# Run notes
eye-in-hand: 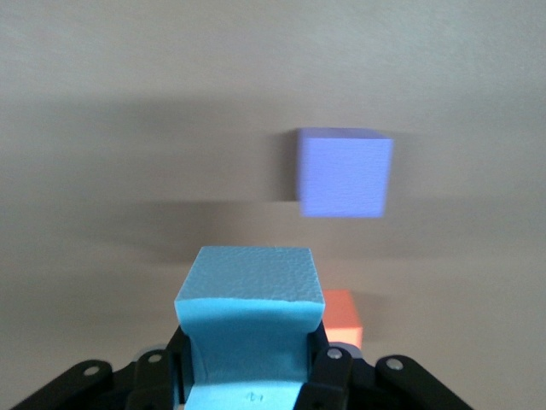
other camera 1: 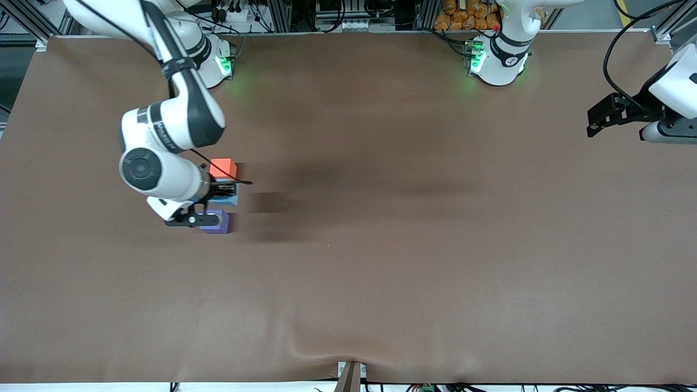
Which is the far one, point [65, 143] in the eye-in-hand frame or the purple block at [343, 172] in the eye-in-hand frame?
point [65, 143] in the eye-in-hand frame

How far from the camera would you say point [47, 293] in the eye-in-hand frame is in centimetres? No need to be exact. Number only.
35

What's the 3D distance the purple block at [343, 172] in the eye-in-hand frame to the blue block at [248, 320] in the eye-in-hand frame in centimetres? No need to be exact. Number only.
14

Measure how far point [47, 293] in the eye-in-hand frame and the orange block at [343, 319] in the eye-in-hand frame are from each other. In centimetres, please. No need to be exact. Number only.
31

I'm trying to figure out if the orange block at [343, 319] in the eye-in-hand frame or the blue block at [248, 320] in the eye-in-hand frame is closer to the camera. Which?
blue block

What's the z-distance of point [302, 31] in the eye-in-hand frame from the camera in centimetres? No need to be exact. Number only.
26

